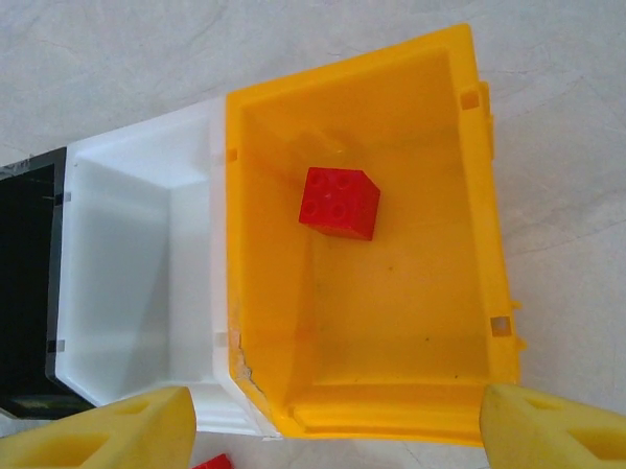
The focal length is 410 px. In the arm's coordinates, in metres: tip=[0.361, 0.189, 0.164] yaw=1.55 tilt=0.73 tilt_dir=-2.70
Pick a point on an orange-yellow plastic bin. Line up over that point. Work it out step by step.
Orange-yellow plastic bin: pixel (379, 338)
Where the gripper would land: (434, 359)
Offset right in the picture ≈ -0.031 m
Offset up in the picture ≈ 0.012 m
Picture right, in the arm's axes = (cos(yaw), sin(yaw)) = (cos(1.55), sin(1.55)) = (0.021, 1.000)
Picture up, in the arm's axes = (-sin(yaw), cos(yaw)) = (-1.000, 0.021)
Move = offset right × picture right + offset up × picture up = -0.031 × (0.021, 1.000) + 0.012 × (-1.000, 0.021) = (-0.013, -0.031) m
Target = tip + move = (0.361, 0.189) + (-0.013, -0.031) = (0.348, 0.158) m
Length of the move = √((-0.013)² + (-0.031)²) = 0.034 m
Already lined up (within 0.02 m)? 0.034 ≥ 0.02, so no
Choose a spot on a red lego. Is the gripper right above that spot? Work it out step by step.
Red lego: pixel (340, 201)
Where the gripper would land: (434, 359)
Offset right in the picture ≈ -0.040 m
Offset up in the picture ≈ 0.085 m
Picture right, in the arm's axes = (cos(yaw), sin(yaw)) = (cos(1.55), sin(1.55)) = (0.021, 1.000)
Picture up, in the arm's axes = (-sin(yaw), cos(yaw)) = (-1.000, 0.021)
Move = offset right × picture right + offset up × picture up = -0.040 × (0.021, 1.000) + 0.085 × (-1.000, 0.021) = (-0.086, -0.038) m
Target = tip + move = (0.361, 0.189) + (-0.086, -0.038) = (0.275, 0.151) m
Length of the move = √((-0.086)² + (-0.038)²) = 0.094 m
Lined up (within 0.02 m)? 0.094 ≥ 0.02, so no
